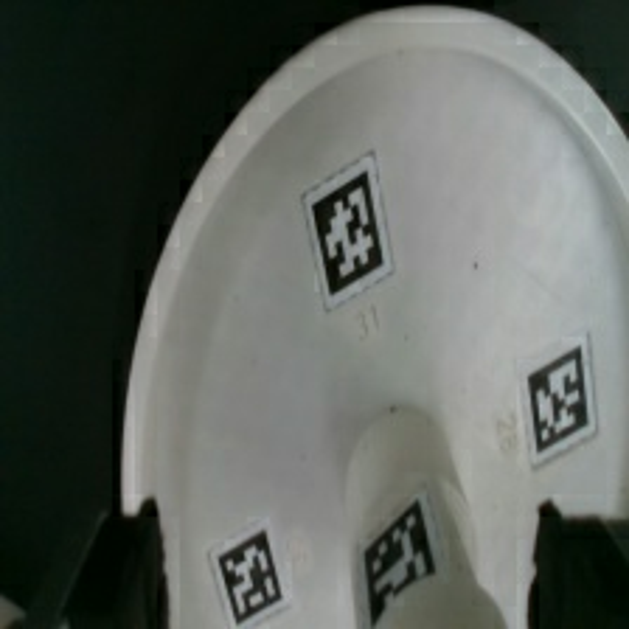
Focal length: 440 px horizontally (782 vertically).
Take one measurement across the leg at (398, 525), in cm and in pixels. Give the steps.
True span ≈ 4.0 cm
Opposite edges: (349, 532), (466, 517)
Span in the image = sqrt((466 - 349)^2 + (532 - 517)^2) = 118 px
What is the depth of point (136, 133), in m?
0.148
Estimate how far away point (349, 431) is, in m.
0.171
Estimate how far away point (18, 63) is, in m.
0.143
